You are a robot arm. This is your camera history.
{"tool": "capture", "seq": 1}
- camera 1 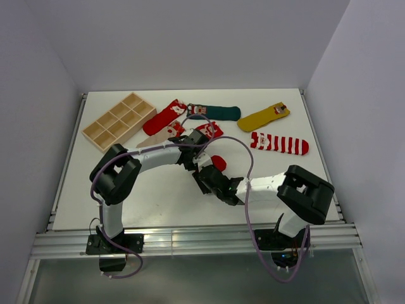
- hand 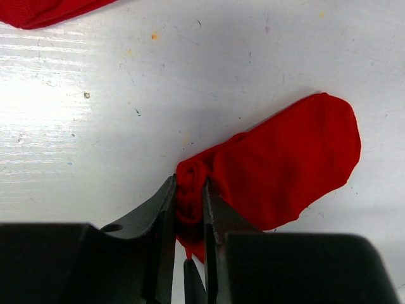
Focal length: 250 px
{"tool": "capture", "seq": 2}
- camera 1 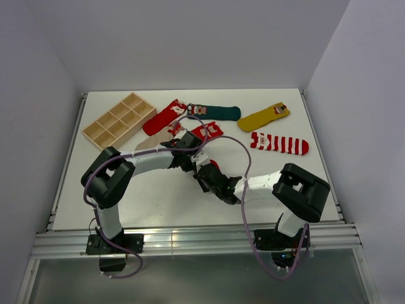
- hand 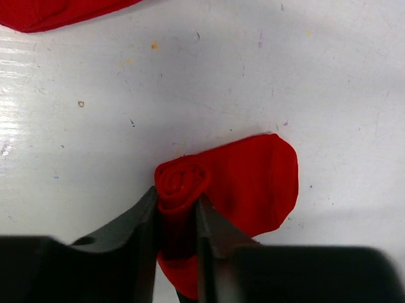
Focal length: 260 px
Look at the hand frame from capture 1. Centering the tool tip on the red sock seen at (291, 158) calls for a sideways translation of 64 millimetres to the right.
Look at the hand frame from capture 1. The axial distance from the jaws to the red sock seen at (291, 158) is 19 millimetres.
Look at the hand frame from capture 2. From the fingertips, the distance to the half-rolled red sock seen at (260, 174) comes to 55 millimetres.
